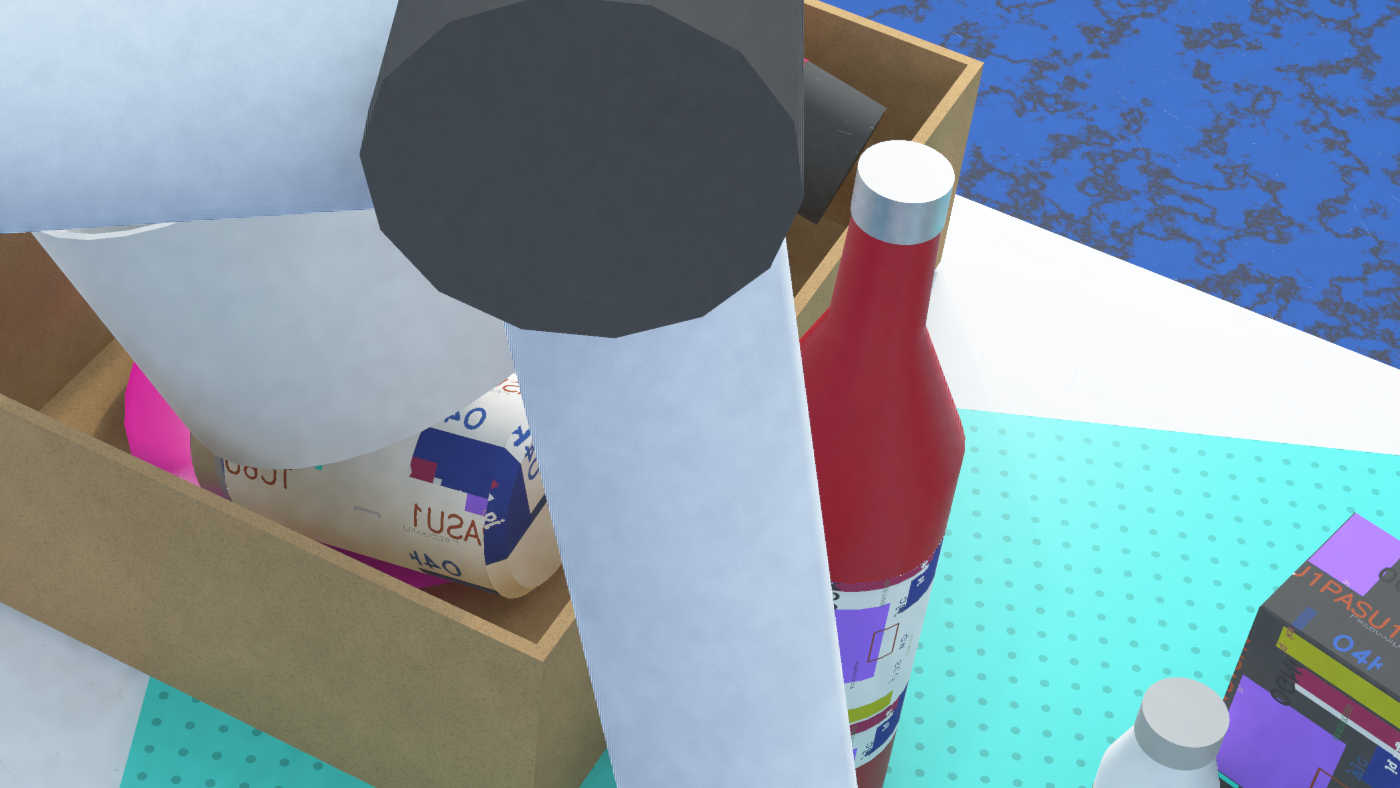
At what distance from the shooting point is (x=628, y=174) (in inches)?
17.59

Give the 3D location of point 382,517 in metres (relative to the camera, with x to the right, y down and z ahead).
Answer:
(-0.122, 0.047, 0.946)

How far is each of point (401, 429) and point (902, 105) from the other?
0.358m

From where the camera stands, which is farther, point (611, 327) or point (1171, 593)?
point (1171, 593)

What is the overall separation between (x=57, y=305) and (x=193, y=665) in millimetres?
185

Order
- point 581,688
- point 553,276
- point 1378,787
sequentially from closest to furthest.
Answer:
point 553,276, point 1378,787, point 581,688

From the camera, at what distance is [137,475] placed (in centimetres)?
88.8

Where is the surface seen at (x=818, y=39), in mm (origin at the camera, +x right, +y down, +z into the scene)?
(54, -163, 1135)

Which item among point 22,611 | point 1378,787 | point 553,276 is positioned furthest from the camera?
point 22,611

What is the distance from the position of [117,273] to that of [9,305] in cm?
18.4

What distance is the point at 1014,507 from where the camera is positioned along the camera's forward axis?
1.081m

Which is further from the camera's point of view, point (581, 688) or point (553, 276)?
point (581, 688)

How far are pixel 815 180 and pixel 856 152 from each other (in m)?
0.021

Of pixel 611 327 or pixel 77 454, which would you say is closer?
pixel 611 327

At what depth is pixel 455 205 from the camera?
0.453m

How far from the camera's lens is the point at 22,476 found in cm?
92.5

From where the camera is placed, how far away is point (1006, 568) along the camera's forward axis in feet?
3.460

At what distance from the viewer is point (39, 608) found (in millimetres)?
980

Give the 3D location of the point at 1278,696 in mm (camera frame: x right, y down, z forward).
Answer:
(201, 105, 858)

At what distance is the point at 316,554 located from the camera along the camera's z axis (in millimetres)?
867

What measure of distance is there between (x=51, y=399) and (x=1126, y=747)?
49.2cm

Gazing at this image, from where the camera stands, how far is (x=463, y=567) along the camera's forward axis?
94.2cm

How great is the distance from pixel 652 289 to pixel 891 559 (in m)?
0.385
